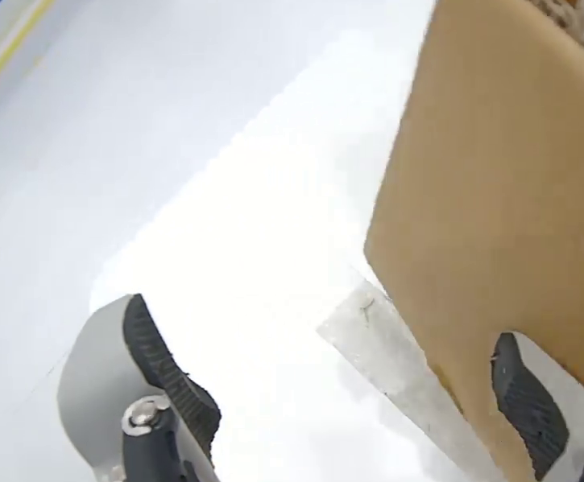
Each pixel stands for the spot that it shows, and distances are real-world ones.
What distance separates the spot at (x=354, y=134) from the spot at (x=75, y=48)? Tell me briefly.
Estimated: 59.3 inches.
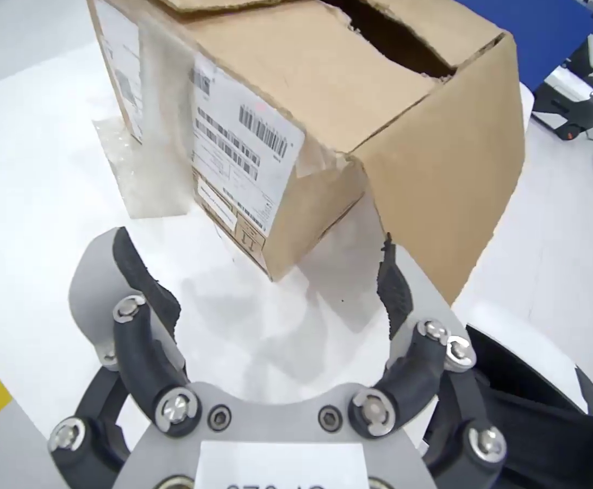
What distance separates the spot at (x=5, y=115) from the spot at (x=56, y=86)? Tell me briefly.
Estimated: 2.7 inches.
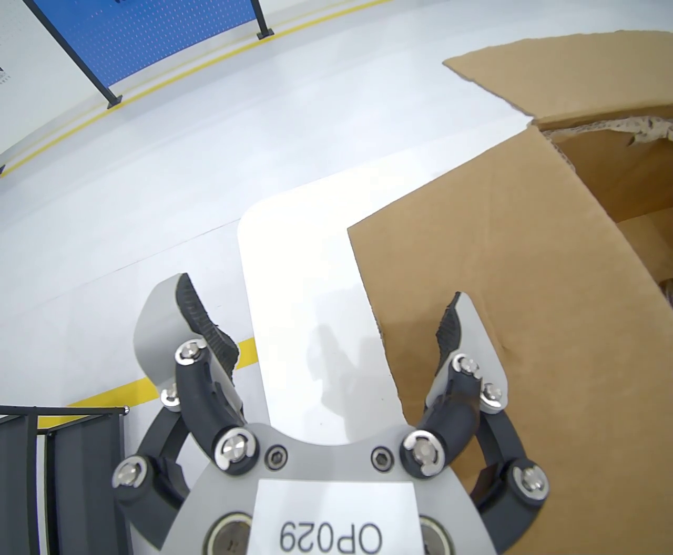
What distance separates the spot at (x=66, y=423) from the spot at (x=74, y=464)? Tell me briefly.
Estimated: 6.3 inches.
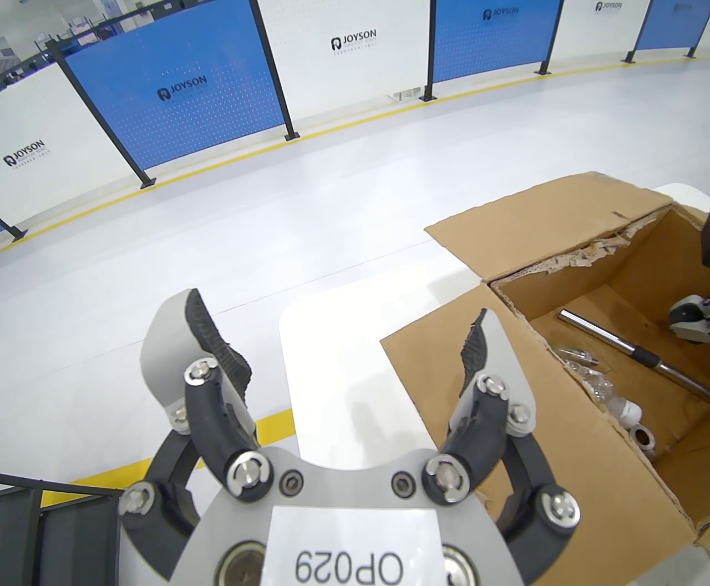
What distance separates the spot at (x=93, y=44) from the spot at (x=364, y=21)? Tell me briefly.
Estimated: 79.4 inches.
